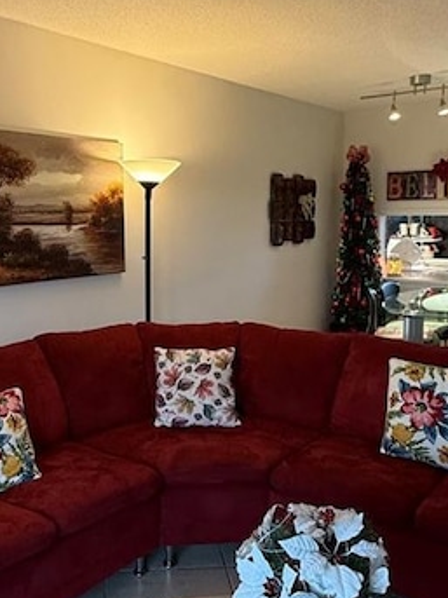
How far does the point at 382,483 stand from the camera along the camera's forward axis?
2469 mm

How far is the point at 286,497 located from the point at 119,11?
2.37m

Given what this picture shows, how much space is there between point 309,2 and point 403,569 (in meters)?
2.43

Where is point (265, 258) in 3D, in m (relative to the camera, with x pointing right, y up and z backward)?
(0.31, 0.34, -5.11)

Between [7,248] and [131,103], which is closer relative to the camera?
[7,248]

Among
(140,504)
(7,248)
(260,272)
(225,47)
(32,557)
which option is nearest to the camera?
(32,557)

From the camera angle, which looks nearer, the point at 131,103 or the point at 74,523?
the point at 74,523

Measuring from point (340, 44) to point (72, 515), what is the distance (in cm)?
294

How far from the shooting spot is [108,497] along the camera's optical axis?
2.33 metres

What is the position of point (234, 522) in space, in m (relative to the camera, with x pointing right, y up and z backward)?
(0.02, -0.95, -2.67)

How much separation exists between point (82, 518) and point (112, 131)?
229 cm

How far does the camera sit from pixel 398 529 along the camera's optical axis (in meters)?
2.36

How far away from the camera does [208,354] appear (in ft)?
10.3

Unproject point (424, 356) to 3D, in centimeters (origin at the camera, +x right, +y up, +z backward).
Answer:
(87, -25, -287)

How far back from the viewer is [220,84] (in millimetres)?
4438

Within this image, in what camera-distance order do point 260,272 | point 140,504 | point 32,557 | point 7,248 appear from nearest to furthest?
1. point 32,557
2. point 140,504
3. point 7,248
4. point 260,272

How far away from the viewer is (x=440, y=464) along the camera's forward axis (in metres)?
2.60

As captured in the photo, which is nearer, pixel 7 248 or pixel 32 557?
pixel 32 557

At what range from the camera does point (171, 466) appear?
2605 millimetres

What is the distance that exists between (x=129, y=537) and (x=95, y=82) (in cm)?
245

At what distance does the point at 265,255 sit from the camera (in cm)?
510

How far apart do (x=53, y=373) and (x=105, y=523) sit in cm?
84

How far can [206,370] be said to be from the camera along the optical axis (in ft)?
10.1
